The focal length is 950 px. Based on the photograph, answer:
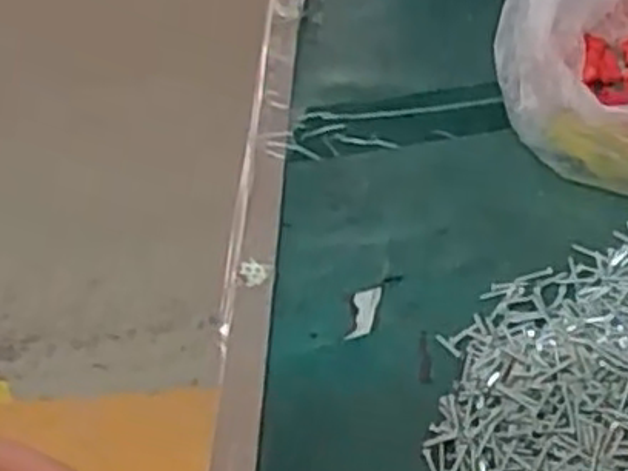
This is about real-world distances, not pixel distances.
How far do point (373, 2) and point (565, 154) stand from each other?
28.4cm

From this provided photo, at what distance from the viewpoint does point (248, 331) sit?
1.726ft

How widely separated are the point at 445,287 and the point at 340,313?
2.27 inches

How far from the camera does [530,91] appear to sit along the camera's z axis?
0.566 meters

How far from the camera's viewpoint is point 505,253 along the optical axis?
51.8 centimetres

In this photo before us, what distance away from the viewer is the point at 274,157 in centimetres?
61.9

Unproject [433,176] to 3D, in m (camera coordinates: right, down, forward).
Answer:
(0.076, -0.037, 0.587)

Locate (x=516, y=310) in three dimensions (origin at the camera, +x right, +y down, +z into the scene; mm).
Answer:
(105, 39, 481)

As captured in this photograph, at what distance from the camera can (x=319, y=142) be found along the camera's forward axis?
24.85 inches

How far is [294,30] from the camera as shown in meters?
0.754

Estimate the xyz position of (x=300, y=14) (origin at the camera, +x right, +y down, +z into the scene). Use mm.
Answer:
(-6, -173, 767)

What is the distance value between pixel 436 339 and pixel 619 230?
5.13 inches

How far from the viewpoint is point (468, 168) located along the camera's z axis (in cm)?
58.8

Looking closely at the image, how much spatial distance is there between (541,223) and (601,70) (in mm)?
170

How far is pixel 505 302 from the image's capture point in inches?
19.19

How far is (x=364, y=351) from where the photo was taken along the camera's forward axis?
47.9 cm

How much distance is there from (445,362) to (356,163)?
7.19 inches
